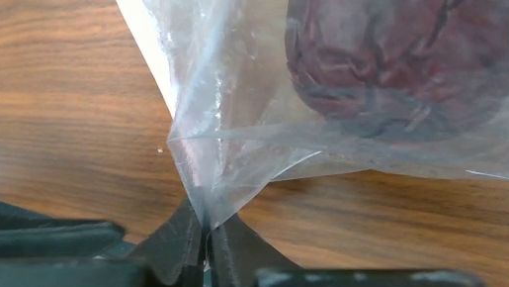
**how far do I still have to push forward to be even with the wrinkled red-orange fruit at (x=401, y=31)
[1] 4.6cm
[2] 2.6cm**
[2] 2.6cm

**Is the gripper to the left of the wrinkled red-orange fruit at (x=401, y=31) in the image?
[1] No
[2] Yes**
[2] Yes

